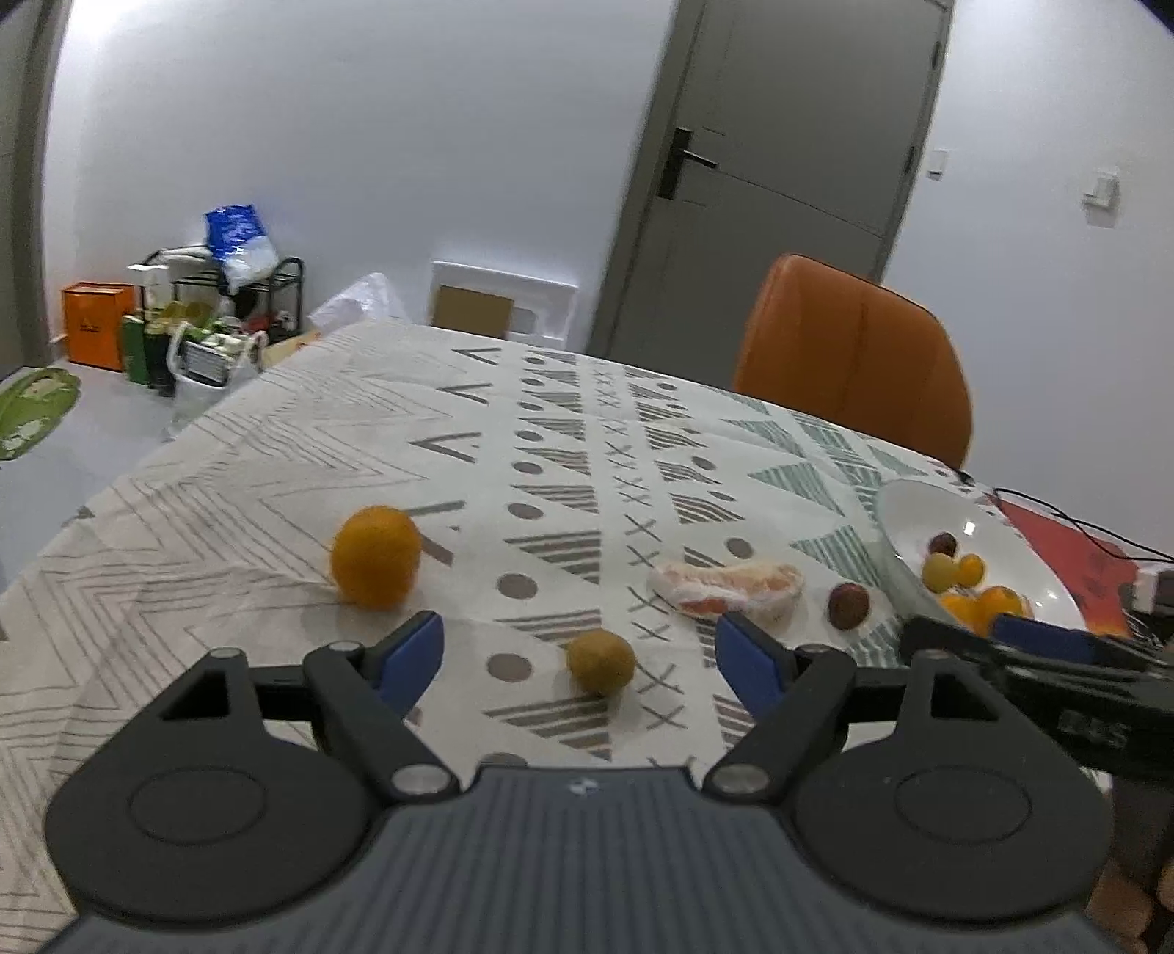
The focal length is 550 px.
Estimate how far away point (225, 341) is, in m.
1.332
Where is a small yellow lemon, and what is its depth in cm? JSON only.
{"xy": [939, 574], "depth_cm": 30.5}
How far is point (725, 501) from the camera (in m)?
0.340
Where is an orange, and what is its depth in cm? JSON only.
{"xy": [376, 544], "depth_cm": 19.9}
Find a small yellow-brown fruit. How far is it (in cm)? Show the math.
Pixel: (601, 660)
Endpoints: (576, 637), (625, 685)
Span in the image = √((625 - 576)² + (685 - 637)²) = 69 px
Physical span ≈ 2.7 cm
Depth = focal length × physical span / span in the image = 550 × 2.7 / 69 = 21.5 cm
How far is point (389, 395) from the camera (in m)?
0.371
